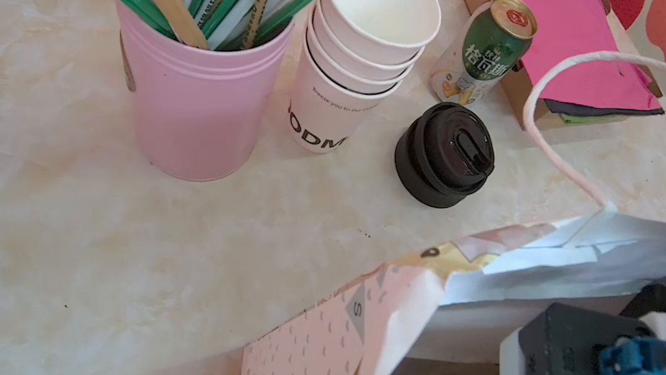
A card covers exactly one half of the image, right or left. Which half must it be if the green can located at (494, 40) is hidden?
=> right
In a left-right flipped copy of this picture, which side would the cup located at (381, 6) be on relative to the green can located at (494, 40), right or left?
=> right
